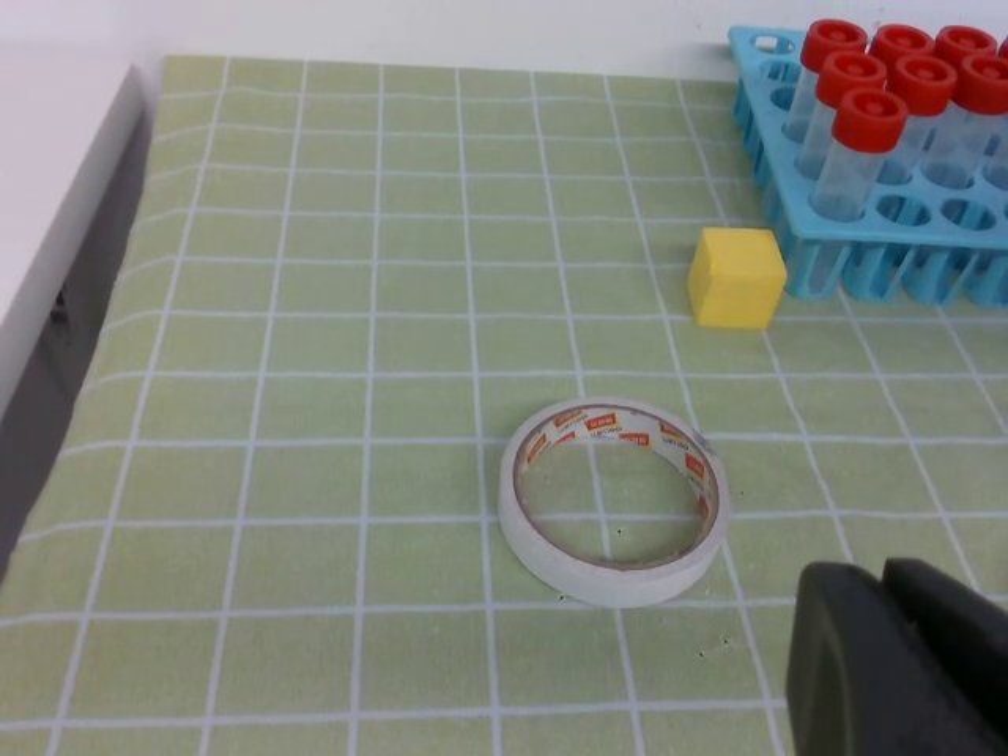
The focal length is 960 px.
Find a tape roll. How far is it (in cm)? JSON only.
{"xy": [621, 586], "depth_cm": 36.7}
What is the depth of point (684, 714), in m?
0.35
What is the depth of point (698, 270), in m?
0.49
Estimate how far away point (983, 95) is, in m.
0.46
